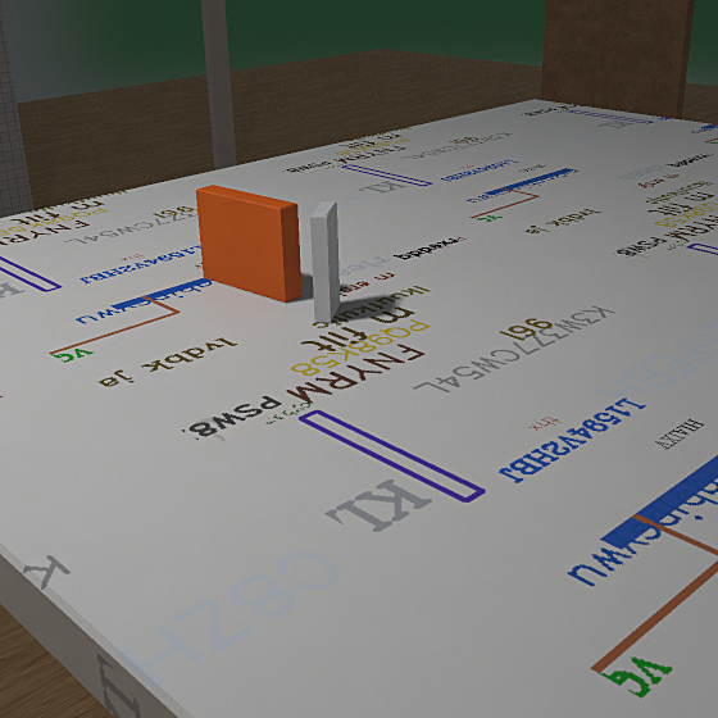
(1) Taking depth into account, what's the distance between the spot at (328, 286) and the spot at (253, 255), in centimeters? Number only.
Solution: 6.1
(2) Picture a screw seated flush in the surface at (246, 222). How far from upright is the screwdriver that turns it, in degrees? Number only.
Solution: 90
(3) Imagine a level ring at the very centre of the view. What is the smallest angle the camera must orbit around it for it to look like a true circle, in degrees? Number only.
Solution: 66
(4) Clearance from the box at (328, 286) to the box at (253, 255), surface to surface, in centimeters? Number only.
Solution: 1.8
